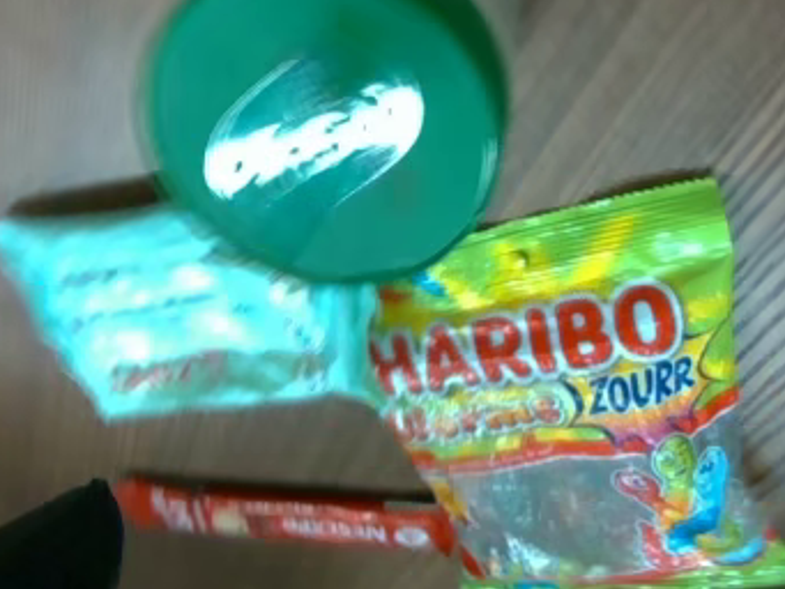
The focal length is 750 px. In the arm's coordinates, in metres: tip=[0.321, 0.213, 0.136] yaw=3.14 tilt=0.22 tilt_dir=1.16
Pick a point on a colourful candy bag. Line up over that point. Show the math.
Colourful candy bag: at (549, 348)
Spot straight below the gripper: (527, 72)
Gap right in the picture: about 0.011 m
Gap up in the picture: about -0.085 m
Picture right, in the arm's axes = (cos(yaw), sin(yaw)) = (cos(3.14), sin(3.14)) = (-1.000, 0.002)
Picture up, in the arm's axes = (-sin(yaw), cos(yaw)) = (-0.002, -1.000)
Move = gap right * picture right + gap up * picture up = 0.011 * (-1.000, 0.002) + (-0.085) * (-0.002, -1.000) = (-0.011, 0.085) m
Target = tip + move = (0.321, 0.213) + (-0.011, 0.085) = (0.310, 0.298) m
Distance to move = sqrt((-0.011)^2 + 0.085^2) = 0.086 m
Lined up already (within 0.02 m)? 0.086 >= 0.02, so no
